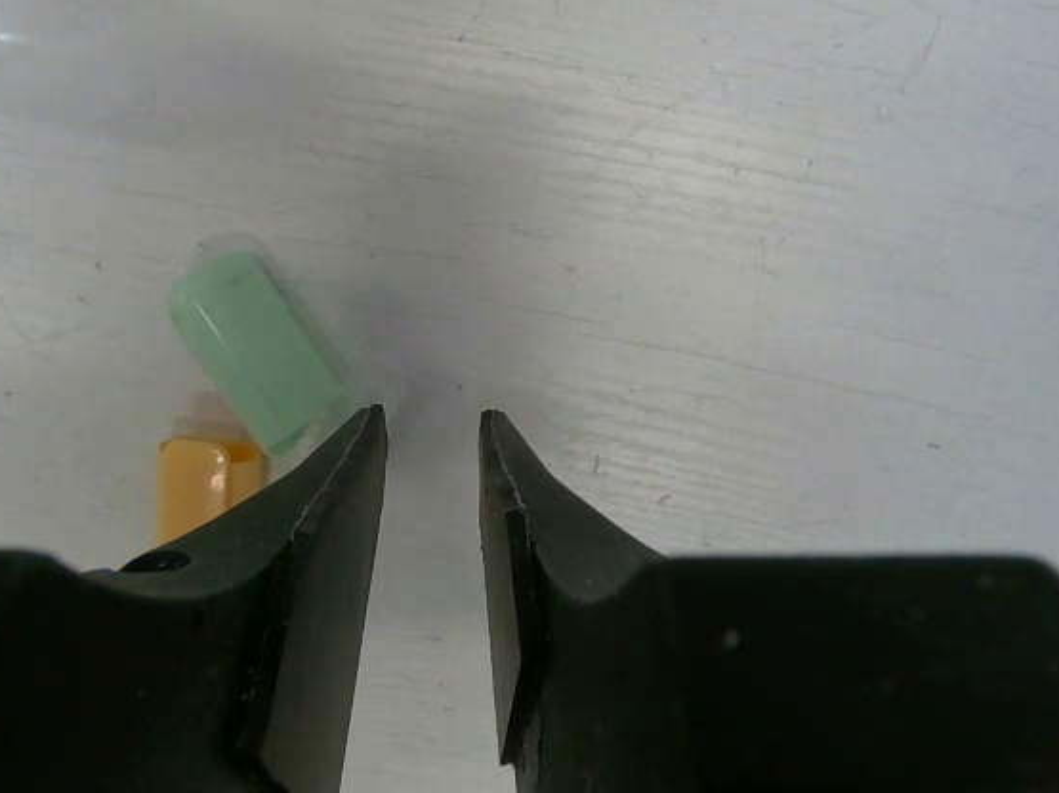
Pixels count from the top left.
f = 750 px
- Is the green cap at (258, 351) small enough across to fit a 0.49 in opening? Return JSON.
- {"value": false}
- I need the length of the green cap at (258, 351). Report lengths in inches. Return JSON.
- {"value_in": 1.7}
- Can you tell how far the orange cap at (207, 479) is from the camera? Report lengths in inches. Return JSON.
- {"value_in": 6.6}
- I'd like the distance from the camera to the green cap at (258, 351). Report lengths in inches. Return JSON.
- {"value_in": 6.4}
